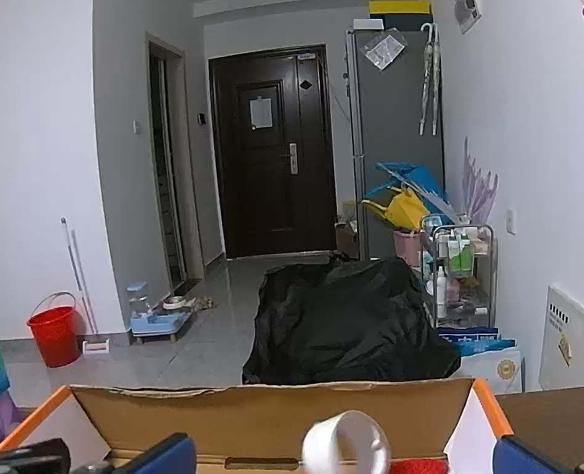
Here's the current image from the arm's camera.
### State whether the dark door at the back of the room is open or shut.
Shut

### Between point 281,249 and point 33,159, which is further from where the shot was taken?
point 281,249

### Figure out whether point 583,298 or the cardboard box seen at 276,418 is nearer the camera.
the cardboard box seen at 276,418

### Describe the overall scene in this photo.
An indoor room with pale walls and a grey floor leads to a dark front door at the back. An open cardboard box sits in the foreground with a white, ring-shaped object in it, and a large black covered item is just behind it. A red bucket stands on the left, and a metal rack holding bottles and other items stands on the right near a tall grey fridge-like cabinet.

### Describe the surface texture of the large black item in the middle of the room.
Wrinkled and creased

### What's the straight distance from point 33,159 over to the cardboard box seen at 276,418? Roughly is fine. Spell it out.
two thousand seven hundred twenty-three millimetres

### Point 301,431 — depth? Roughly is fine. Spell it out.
three hundred six millimetres

